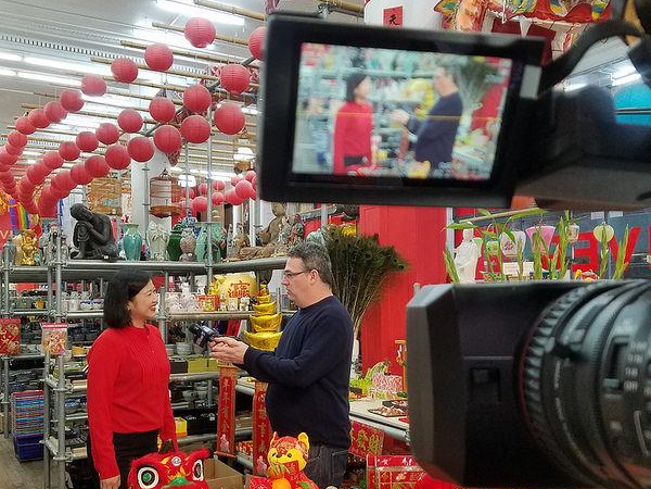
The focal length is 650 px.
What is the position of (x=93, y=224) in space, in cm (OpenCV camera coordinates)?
(-182, -16, 511)

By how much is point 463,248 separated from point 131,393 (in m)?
1.54

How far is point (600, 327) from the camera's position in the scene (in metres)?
0.53

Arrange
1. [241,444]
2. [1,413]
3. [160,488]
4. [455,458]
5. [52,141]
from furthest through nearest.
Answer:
[52,141], [1,413], [241,444], [160,488], [455,458]

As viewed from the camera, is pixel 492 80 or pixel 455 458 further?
pixel 455 458

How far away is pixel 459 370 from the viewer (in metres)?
0.55

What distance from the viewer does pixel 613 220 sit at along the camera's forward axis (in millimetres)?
4097

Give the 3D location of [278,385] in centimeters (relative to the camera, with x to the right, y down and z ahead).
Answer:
(-17, 52, 238)

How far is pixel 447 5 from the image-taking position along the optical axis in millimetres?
2733

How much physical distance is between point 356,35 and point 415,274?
3184 millimetres

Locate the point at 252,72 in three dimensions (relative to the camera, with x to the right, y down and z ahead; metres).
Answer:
(-0.65, -1.53, 5.87)

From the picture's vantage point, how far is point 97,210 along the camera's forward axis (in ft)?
27.9

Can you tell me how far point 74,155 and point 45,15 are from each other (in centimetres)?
152

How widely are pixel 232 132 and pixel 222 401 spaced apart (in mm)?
2526

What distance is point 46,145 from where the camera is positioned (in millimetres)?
12700

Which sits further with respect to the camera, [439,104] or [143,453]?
[143,453]

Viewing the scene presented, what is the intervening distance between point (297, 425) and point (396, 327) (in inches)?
53.5

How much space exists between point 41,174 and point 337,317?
7104 mm

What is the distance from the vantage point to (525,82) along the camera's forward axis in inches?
18.1

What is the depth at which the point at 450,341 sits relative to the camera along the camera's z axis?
0.54 metres

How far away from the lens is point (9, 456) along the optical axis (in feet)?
18.5

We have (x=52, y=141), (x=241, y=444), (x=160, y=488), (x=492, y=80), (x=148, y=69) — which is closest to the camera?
(x=492, y=80)

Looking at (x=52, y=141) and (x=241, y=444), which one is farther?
(x=52, y=141)
